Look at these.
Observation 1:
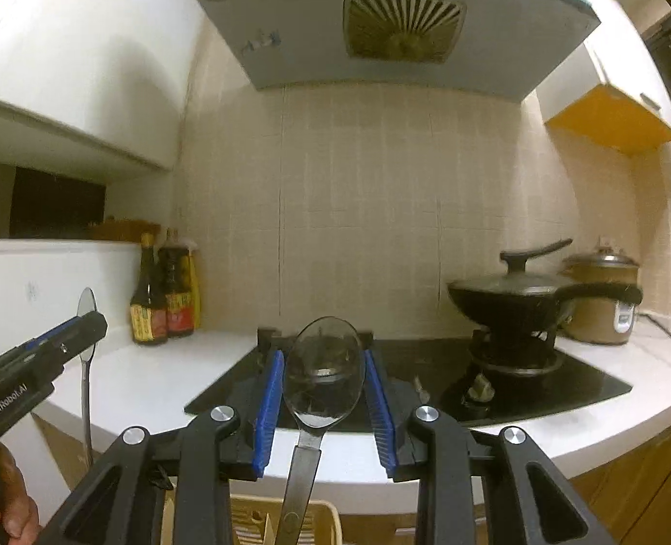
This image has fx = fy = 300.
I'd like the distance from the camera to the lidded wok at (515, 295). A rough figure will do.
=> 0.42 m
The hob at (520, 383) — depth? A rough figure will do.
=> 0.40 m
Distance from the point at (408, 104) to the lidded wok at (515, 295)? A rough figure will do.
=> 0.65 m
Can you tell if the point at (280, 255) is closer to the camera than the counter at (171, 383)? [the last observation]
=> nope
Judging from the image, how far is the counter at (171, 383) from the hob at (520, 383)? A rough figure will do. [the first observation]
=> 0.58 m
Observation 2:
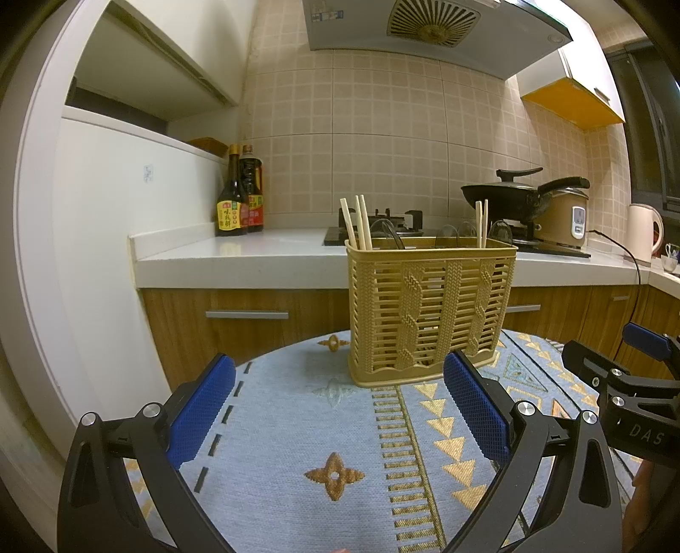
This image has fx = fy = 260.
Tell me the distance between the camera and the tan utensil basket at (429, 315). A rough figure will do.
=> 0.24 m
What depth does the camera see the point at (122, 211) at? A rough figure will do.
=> 0.32 m
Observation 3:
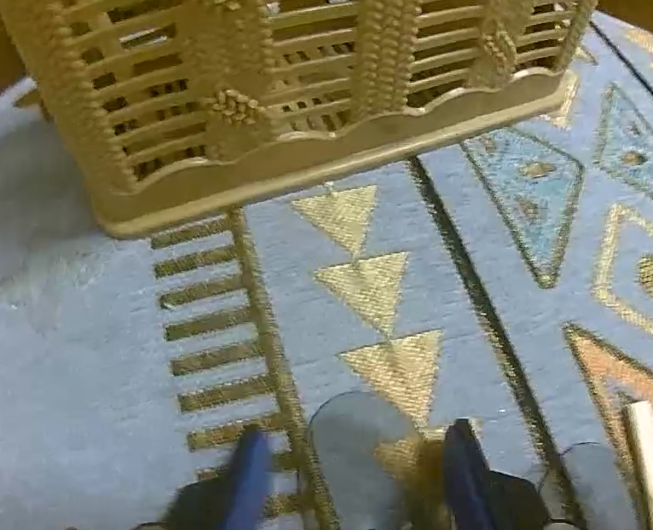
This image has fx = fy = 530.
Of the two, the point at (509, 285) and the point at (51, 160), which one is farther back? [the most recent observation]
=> the point at (51, 160)
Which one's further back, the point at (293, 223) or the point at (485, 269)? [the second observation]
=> the point at (293, 223)
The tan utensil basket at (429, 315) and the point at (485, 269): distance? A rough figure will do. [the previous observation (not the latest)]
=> 0.07 m
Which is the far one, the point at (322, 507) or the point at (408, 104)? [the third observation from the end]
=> the point at (408, 104)
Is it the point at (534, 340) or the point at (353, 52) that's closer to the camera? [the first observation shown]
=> the point at (534, 340)
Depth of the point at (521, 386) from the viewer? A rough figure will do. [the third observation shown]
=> 0.13 m
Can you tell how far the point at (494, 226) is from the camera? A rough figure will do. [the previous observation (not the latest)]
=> 0.67 m
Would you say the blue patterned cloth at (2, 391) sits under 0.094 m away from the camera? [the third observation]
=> nope
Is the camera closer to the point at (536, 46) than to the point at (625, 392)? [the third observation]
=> nope
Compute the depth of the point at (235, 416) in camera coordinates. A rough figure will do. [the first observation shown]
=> 0.07 m
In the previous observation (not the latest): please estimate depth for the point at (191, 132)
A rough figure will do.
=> 0.78 m
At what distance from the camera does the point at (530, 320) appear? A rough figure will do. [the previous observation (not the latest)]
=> 0.42 m
